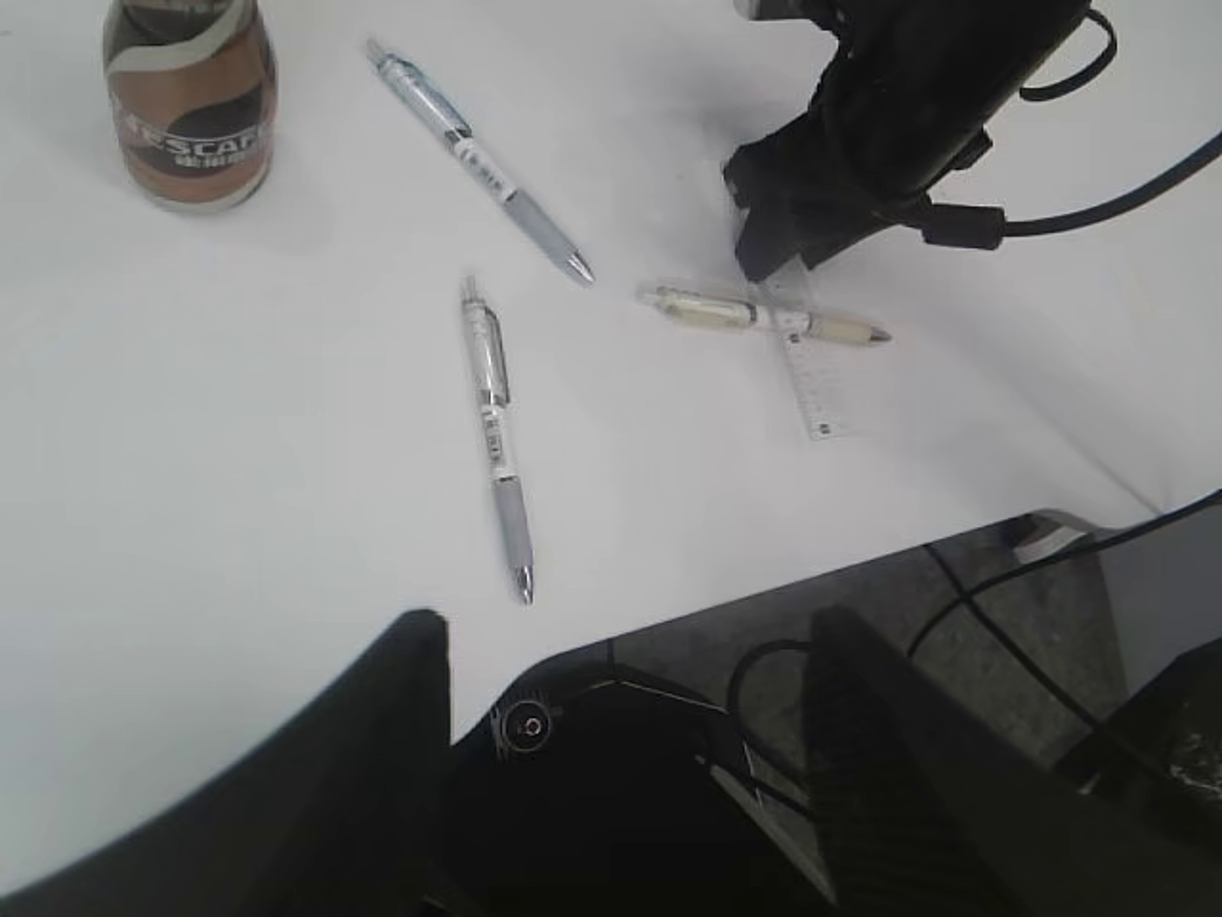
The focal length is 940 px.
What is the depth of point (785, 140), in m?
0.417
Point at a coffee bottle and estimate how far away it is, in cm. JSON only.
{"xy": [188, 62], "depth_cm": 30.2}
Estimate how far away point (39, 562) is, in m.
0.345
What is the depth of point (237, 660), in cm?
36.3
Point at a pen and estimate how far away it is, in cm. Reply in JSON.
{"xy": [401, 75], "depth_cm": 43.7}
